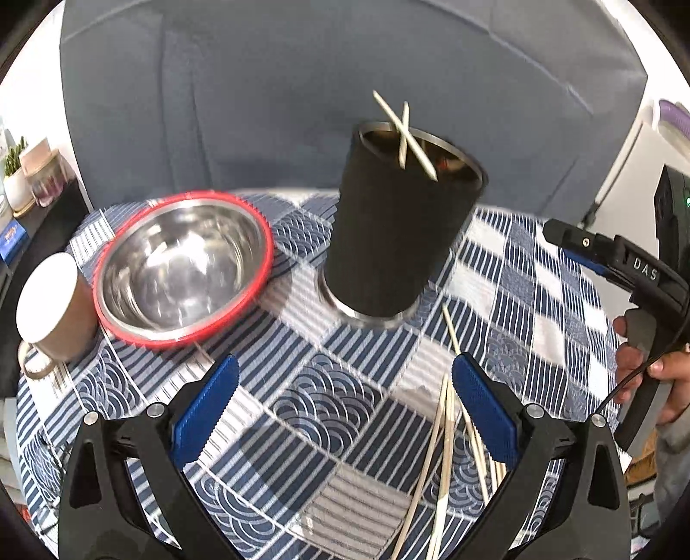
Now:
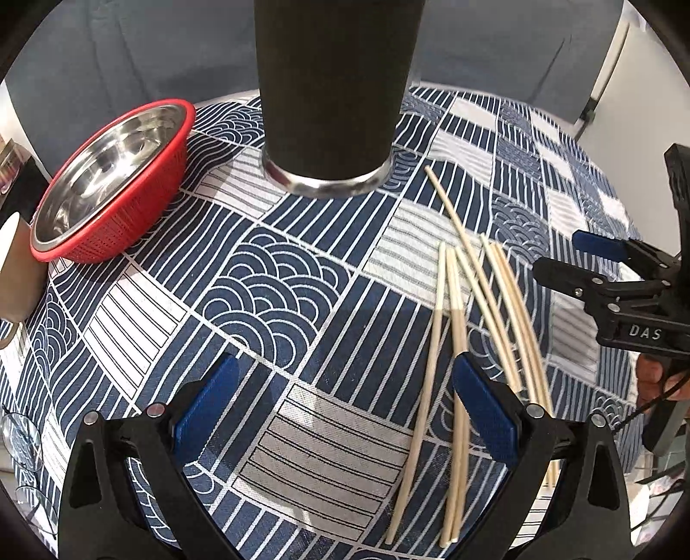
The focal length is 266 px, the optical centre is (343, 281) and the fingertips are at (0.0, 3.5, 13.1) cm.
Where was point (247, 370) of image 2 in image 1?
[309, 455]
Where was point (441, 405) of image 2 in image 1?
[431, 482]
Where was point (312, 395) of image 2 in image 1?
[351, 473]
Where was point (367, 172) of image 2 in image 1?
[401, 311]
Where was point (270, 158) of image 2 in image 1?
[327, 285]
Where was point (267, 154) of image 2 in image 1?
[324, 280]
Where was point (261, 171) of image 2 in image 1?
[316, 293]
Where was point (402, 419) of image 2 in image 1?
[407, 489]
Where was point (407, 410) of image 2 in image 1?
[410, 484]
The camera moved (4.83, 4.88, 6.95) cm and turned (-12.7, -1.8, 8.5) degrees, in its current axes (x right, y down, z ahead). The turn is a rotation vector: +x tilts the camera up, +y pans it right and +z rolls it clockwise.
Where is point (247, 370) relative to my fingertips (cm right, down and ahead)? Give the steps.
In image 1: (309, 455)
Lens distortion: large, but it has little effect on this depth
With the camera's turn undone = (309, 455) rotated by (12.7, 1.8, -8.5) degrees = (340, 382)
Disparity in x = 340 − 247 = 93 px
Pixels from centre = 340 − 343 = -3 px
Depth = (focal length × move right − pixels from centre × move ahead) / disparity = (266 × 4.83 − (-3) × 6.95) / 93 = (1284.78 − (-20.85)) / 93 = 1305.63 / 93 = 14.0 cm
Right of the camera ≈ -5.5 cm
Down from the camera ≈ 5.1 cm
Offset = (right, down, depth) − fingertips = (-5.5, 5.1, 14.0) − (0.0, 3.5, 13.1) = (-5.5, 1.6, 0.9) cm
Between the fingers? no
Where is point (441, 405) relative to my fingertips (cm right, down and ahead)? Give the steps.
In image 1: (431, 482)
Lens distortion: too large to triangulate
Depth by eye ≈ 12.9 cm
Right of the camera ≈ 5.5 cm
Down from the camera ≈ 6.9 cm
Offset = (right, down, depth) − fingertips = (5.5, 6.9, 12.9) − (0.0, 3.5, 13.1) = (5.5, 3.4, -0.2) cm
Between the fingers? no
